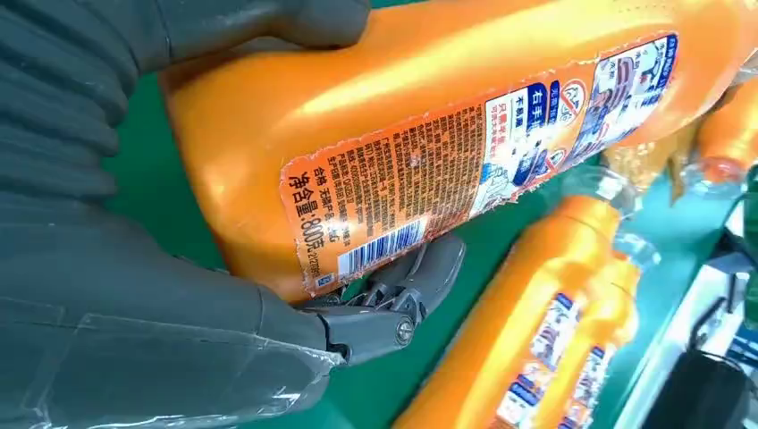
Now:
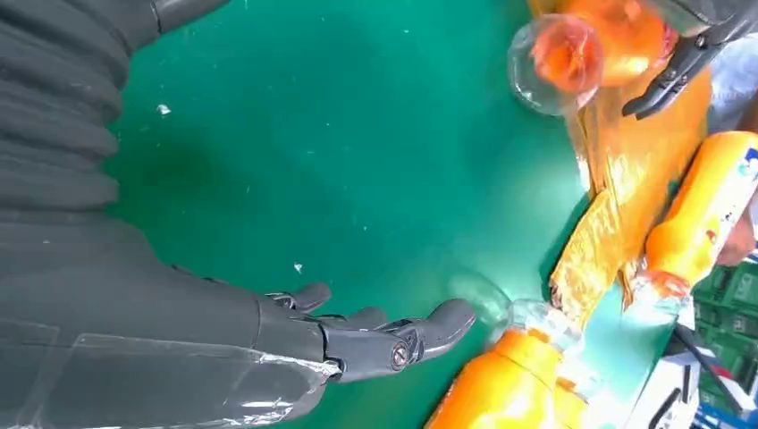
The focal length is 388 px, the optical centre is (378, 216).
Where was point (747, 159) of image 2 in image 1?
out of view
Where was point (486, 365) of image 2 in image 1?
[547, 222]
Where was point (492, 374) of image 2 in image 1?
[554, 229]
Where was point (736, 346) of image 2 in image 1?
out of view
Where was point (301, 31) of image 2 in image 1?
out of view
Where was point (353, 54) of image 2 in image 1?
out of view
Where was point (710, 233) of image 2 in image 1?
out of view
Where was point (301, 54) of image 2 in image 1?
out of view
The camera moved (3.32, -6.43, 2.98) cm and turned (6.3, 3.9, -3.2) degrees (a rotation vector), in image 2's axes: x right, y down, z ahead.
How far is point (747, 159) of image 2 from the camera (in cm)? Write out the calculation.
Match in image 1: out of view, so can't triangulate
Depth: about 50.6 cm
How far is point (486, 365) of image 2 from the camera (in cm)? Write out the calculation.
Match in image 1: (547, 222)
Lens distortion: small
Corrected for the turn = (547, 222) rotated by (-6.3, -3.9, 3.2) degrees = (516, 273)
Shift in y = 273 - 365 = -92 px
Pixels from centre = 273 - 216 = 57 px
Depth = (focal length * move down - pixels from centre * move ahead) / shift = (388 * (-6.43) - 57 * 2.98) / (-92) = (-2494.84 - 169.86) / (-92) = -2664.7 / (-92) = 29.0 cm
